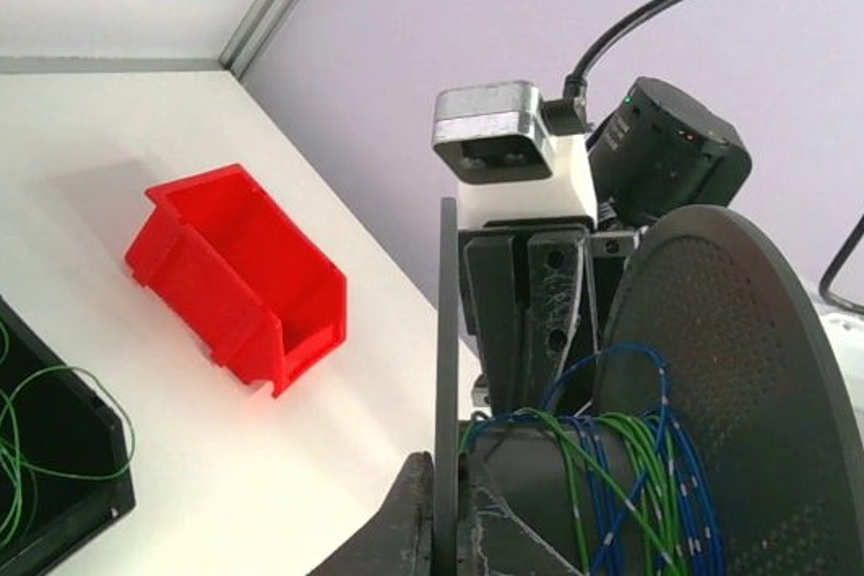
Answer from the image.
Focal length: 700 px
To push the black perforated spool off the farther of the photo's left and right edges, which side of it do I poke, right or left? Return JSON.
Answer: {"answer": "right"}
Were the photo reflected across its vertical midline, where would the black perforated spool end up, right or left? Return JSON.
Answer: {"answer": "left"}
